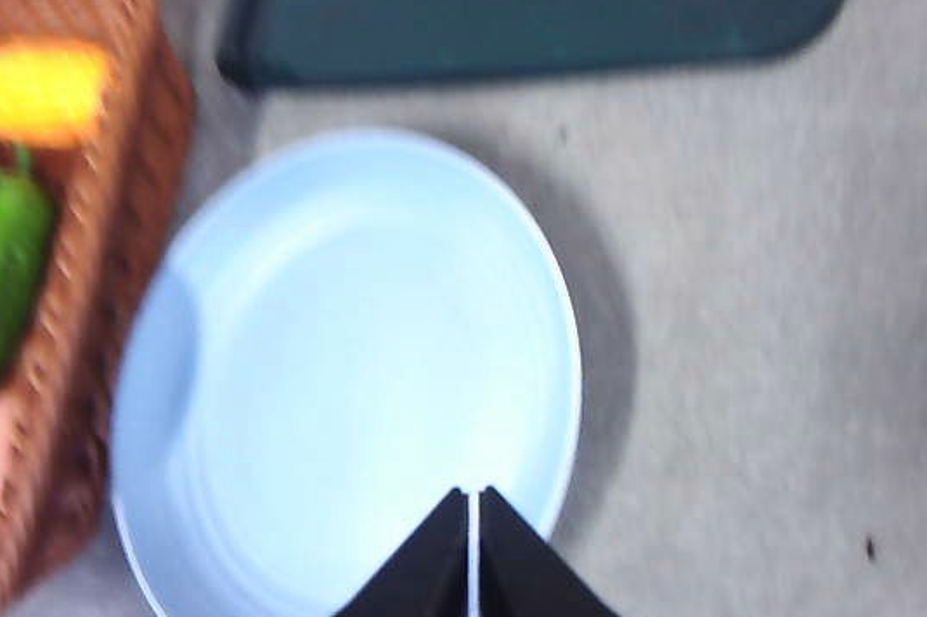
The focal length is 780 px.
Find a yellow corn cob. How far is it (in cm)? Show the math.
Location: (30, 90)
Edge pixels: (15, 40), (15, 141)
Size in pixels = 141 - 40 = 101 px
Actual size ~ 4.6 cm
Depth = focal length * actual size / size in pixels = 780 * 4.6 / 101 = 35.5 cm
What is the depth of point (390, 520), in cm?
27.9
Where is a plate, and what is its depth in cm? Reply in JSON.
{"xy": [354, 345], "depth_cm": 30.4}
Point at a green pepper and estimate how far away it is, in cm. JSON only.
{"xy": [14, 212], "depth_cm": 35.8}
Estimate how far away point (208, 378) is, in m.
0.33
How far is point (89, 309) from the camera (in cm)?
30.7
